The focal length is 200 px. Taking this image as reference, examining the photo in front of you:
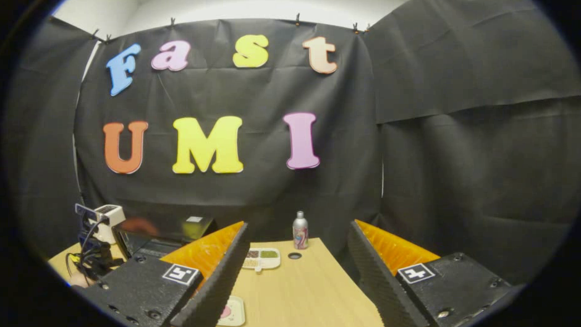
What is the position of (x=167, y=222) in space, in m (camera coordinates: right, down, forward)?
(-0.452, 0.256, 0.606)

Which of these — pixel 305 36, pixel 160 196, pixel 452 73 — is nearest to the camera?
pixel 452 73

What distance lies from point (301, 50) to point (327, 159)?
746mm

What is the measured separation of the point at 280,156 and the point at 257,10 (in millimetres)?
1134

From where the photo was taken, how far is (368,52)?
1.058m

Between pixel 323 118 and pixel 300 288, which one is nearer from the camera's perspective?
pixel 300 288

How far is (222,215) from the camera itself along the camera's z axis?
37.70 inches

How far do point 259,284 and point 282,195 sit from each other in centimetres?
56.2

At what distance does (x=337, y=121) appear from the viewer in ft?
3.548

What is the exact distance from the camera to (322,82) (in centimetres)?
104.1

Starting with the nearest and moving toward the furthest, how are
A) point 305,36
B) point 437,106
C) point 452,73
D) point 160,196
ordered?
point 452,73, point 437,106, point 160,196, point 305,36

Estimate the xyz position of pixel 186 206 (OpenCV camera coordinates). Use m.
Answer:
(-0.537, 0.264, 0.911)

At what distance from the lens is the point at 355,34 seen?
105.8 centimetres

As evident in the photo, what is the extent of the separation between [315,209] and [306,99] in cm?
68.5

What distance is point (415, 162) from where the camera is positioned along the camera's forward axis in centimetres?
82.0

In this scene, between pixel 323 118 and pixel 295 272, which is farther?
pixel 323 118

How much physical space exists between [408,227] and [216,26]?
5.544 ft

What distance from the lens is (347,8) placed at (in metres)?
1.104

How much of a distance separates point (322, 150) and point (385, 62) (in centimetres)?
70.9

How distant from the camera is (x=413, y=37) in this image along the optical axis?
64.9 centimetres

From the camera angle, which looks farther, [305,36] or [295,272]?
[305,36]

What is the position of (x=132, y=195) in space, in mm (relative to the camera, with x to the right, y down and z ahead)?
(-860, 223, 817)

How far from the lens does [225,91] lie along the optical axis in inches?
37.06
